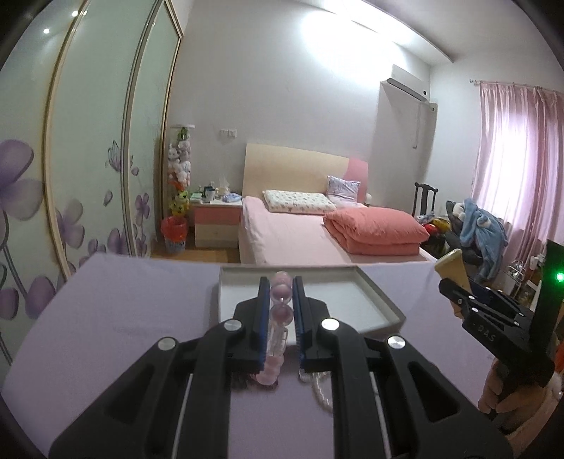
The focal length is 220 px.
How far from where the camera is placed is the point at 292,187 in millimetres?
2330

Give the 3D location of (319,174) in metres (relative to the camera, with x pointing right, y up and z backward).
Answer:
(0.429, 0.614, -2.346)

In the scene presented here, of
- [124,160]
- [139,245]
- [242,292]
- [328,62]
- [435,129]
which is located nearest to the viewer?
[242,292]

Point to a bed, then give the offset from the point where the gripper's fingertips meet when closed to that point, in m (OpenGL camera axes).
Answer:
(300,233), offset (0.140, 0.008, -1.457)

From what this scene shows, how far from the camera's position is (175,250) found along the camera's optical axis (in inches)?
74.10

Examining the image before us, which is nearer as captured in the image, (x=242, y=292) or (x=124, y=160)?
(x=242, y=292)

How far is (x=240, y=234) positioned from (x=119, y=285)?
1.574 metres

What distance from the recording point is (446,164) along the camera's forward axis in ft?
7.335

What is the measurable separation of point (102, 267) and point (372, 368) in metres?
0.574

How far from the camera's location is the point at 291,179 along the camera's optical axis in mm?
2301

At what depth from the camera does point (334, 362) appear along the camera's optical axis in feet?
0.201

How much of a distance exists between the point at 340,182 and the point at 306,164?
44.0 cm

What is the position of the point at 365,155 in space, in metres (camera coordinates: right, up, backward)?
(1.046, 0.931, -2.447)

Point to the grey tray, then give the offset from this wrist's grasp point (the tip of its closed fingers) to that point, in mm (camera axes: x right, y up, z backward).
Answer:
(374, 300), offset (203, -119, -294)

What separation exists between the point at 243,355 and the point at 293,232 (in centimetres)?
152.4

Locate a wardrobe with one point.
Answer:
[88,159]

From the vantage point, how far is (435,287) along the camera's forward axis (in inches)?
19.77

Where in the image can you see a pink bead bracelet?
[279,318]

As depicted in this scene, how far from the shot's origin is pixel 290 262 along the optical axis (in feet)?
3.932

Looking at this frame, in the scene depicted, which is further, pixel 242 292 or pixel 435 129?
pixel 435 129

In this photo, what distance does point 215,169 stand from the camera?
7.068ft
